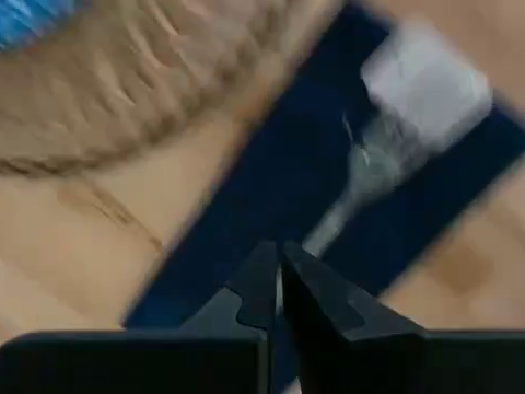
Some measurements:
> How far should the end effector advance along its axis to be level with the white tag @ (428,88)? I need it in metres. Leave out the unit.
0.092
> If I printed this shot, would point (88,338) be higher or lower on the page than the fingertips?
lower
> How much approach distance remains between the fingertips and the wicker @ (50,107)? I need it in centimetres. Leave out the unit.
11.8
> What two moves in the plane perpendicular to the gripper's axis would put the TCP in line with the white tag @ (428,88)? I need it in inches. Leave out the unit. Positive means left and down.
-3.2, -1.8
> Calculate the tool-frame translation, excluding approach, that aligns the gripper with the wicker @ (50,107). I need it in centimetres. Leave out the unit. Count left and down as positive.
12.6, -3.2
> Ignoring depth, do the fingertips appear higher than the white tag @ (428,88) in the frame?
no
